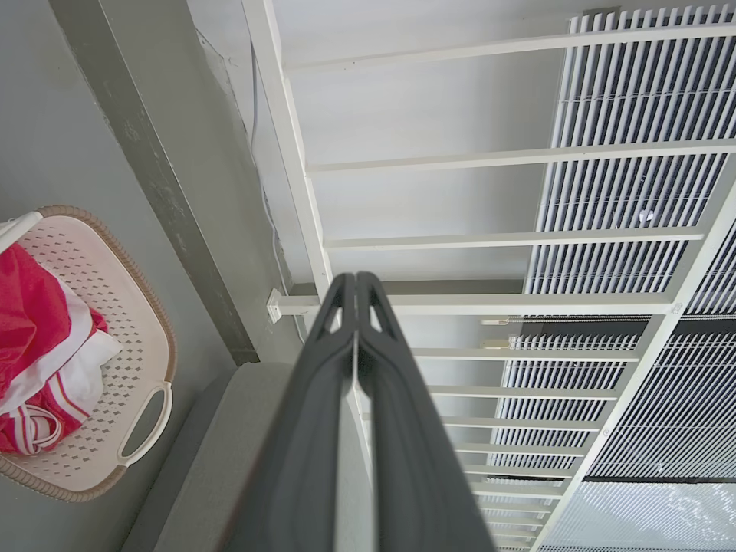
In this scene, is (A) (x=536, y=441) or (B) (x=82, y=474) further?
(A) (x=536, y=441)

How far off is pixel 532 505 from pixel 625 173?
1.339 m

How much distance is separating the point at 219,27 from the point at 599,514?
2.329 metres

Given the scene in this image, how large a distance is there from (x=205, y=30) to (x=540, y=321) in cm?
111.4

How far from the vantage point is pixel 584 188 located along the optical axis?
79.5 centimetres

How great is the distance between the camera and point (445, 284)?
1.200 m

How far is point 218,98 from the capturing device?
2.485 feet

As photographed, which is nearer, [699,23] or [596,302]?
[699,23]

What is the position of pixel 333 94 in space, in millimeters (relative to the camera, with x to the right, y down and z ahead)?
(-81, -432, 864)

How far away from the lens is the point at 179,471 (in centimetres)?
59.0

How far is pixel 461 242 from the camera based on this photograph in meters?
0.811

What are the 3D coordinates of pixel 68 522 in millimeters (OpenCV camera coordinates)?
(-401, 334, 460)

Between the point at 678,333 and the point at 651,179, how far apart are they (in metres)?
0.562

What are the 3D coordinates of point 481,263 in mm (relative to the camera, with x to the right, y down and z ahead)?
(338, -40, 1139)

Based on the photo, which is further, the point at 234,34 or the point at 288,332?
the point at 288,332

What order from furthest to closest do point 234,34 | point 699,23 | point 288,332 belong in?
1. point 288,332
2. point 234,34
3. point 699,23

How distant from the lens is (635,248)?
2.888ft

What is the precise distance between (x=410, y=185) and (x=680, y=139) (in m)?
0.569

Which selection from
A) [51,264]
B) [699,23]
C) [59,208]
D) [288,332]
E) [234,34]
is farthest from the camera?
[288,332]

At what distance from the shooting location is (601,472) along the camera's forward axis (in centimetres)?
158.5

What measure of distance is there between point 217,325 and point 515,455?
113.3 cm

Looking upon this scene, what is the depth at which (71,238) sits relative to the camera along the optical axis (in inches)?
14.77

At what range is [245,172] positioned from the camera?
0.872 meters
